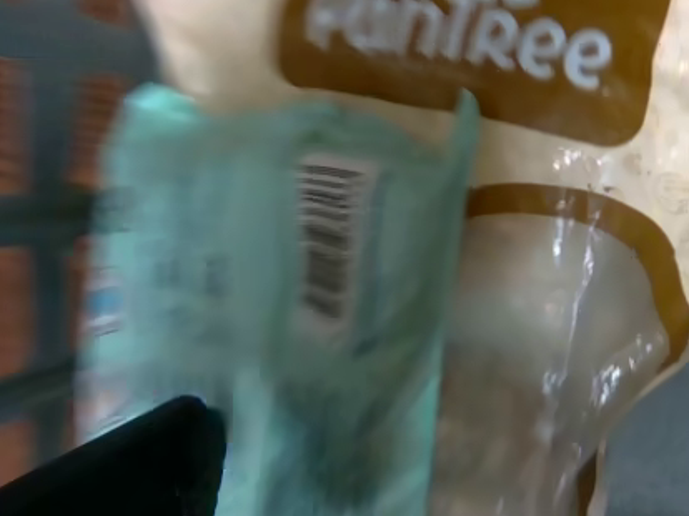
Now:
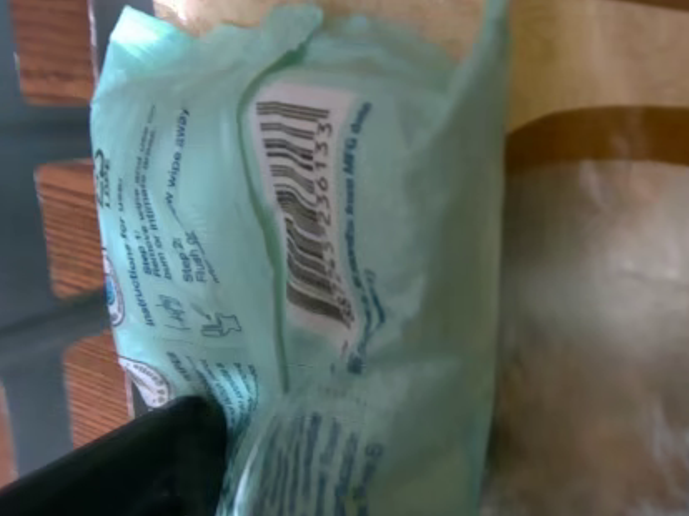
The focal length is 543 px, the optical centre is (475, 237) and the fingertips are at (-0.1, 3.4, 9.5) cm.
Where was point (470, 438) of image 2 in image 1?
[428, 396]
